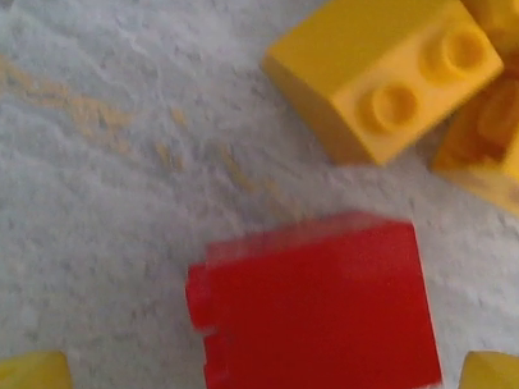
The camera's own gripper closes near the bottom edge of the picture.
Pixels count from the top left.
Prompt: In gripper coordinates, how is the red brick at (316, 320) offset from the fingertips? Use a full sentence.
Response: In gripper coordinates, the offset from the fingertips to the red brick at (316, 320) is 0.9 cm to the right, 1.2 cm up and 0.2 cm forward.

